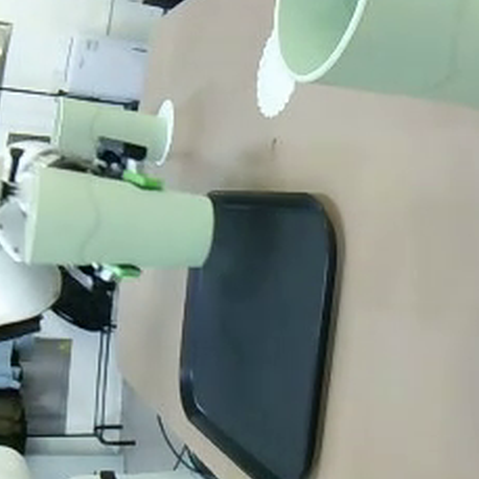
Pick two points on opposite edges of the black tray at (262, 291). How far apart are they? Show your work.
True size ≈ 26.2 cm
Edges: (242, 468), (271, 193)
Apparent size = sqrt((271 - 242)^2 + (468 - 193)^2) = 277 px
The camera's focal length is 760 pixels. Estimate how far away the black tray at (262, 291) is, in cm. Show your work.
Distance = focal length * true size / apparent size = 760 * 26.2 / 277 = 71.9 cm
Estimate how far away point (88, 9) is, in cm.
407.4
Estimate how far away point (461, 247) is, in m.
0.462
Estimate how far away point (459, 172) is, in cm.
46.5
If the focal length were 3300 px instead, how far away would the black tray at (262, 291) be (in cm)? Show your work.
Distance = focal length * true size / apparent size = 3300 * 26.2 / 277 = 312.1 cm
